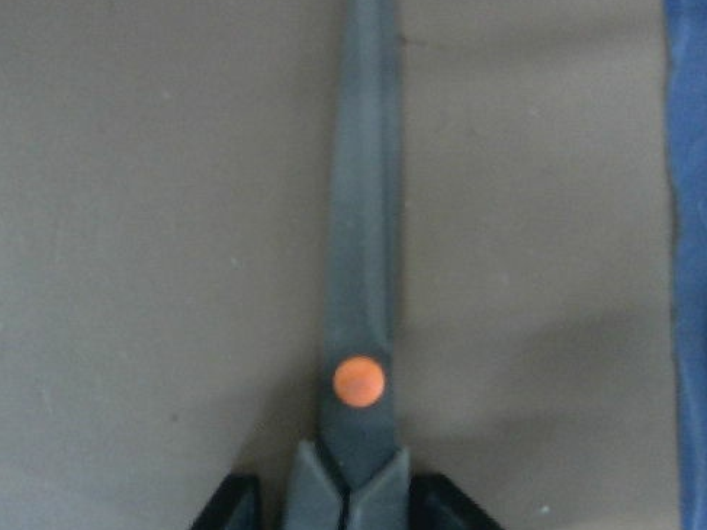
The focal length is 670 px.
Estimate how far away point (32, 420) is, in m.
0.144
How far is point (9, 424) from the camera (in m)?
0.144
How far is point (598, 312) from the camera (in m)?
0.138
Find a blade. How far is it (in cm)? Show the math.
Pixel: (356, 436)
Edge pixels: (330, 227), (397, 228)
Size in pixels = √((397 - 330)² + (228 - 227)²) = 67 px
Real size ≈ 1.3 cm
Distance from the camera = focal length × real size / size in pixels = 670 × 1.3 / 67 = 13.0 cm
